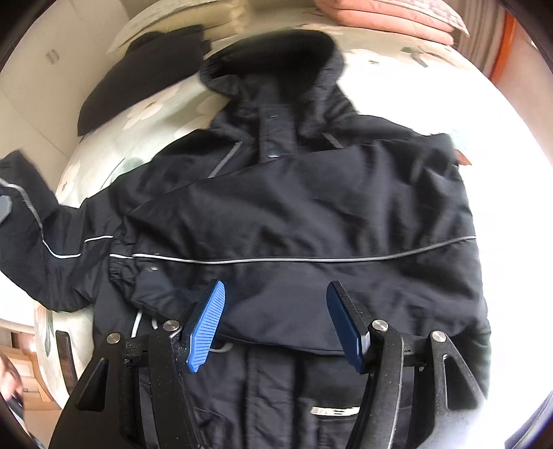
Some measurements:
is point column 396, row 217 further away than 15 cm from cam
Yes
